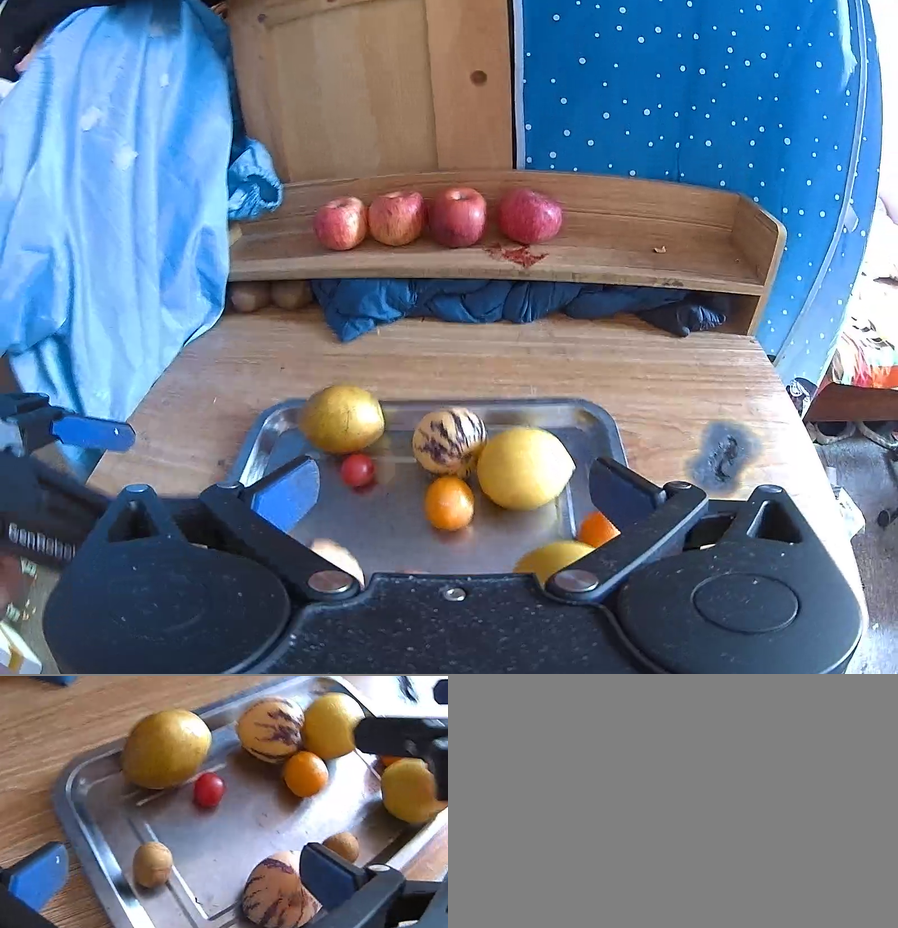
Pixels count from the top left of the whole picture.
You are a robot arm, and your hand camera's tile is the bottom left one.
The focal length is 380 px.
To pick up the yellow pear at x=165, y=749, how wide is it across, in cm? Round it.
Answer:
6 cm
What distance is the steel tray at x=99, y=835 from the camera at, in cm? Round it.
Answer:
26 cm
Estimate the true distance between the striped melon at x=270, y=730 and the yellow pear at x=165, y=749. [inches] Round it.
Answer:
3 in
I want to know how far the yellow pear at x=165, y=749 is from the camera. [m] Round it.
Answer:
0.25 m
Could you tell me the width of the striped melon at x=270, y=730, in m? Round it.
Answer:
0.05 m
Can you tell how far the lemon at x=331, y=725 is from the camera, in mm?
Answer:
294 mm
